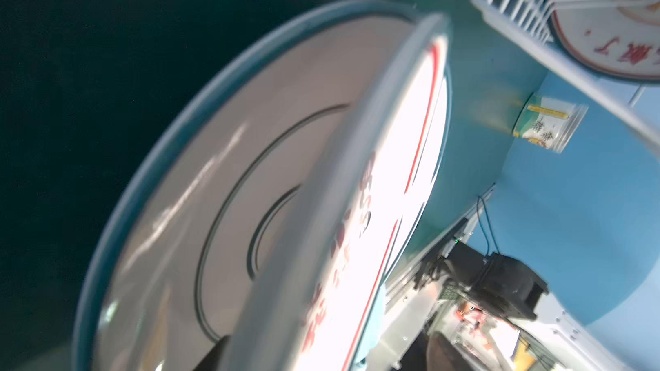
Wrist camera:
1. Give the sideways, vertical and forward/back distances from the fingertips to the large round white plate at [147, 309]. No need to be exact.
6 centimetres left, 2 centimetres up, 0 centimetres back
